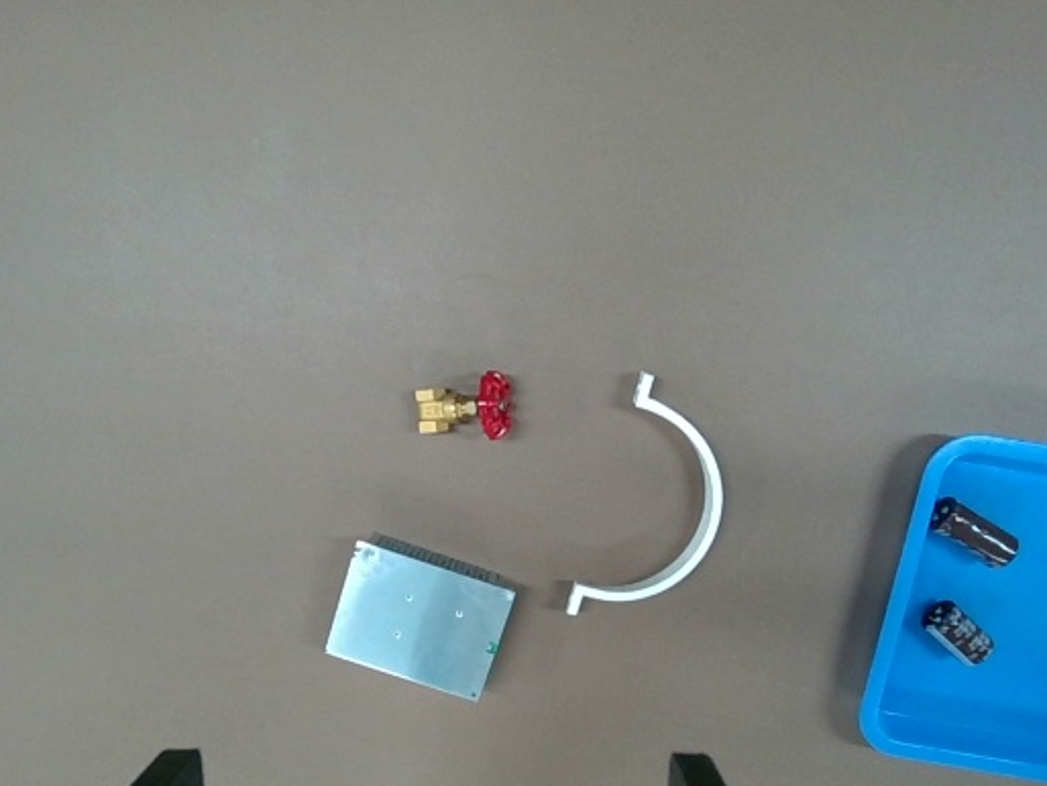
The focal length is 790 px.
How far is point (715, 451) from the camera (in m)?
0.62
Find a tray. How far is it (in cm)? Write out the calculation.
Position in the image: (1037, 711)
Endpoints: (991, 770), (1045, 447)
Apparent span = √((1045 − 991)² + (770 − 447)²) = 327 px
Real span ≈ 26.3 cm
Distance from the camera = focal length × real span / apparent span = 790 × 26.3 / 327 = 63.5 cm
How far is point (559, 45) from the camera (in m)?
0.58
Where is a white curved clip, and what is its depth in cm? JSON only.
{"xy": [667, 579], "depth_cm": 62.1}
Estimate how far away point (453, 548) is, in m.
0.65
